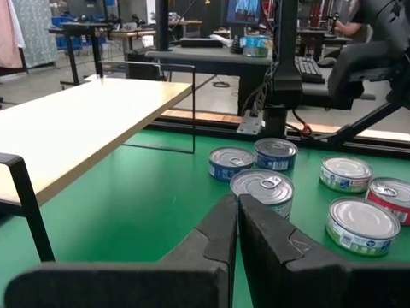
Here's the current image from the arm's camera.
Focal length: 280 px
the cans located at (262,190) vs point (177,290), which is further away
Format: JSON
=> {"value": "cans located at (262,190)"}
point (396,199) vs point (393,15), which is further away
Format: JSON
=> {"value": "point (396,199)"}
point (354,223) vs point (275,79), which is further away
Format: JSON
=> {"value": "point (275,79)"}
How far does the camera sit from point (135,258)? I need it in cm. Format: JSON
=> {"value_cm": 33.6}
